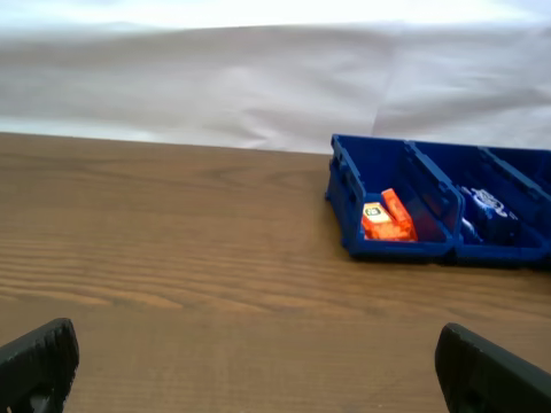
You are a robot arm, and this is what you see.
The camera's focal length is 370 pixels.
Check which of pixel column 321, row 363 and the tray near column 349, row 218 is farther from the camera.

The tray near column 349, row 218.

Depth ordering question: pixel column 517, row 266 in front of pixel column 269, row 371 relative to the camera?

Nope.

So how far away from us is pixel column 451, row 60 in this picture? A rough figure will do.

56 centimeters.

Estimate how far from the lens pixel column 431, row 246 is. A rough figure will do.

39 centimeters.

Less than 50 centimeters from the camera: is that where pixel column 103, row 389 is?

Yep.

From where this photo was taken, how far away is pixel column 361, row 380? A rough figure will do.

28 centimeters.

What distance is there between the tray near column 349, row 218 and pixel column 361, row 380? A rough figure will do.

17 centimeters.

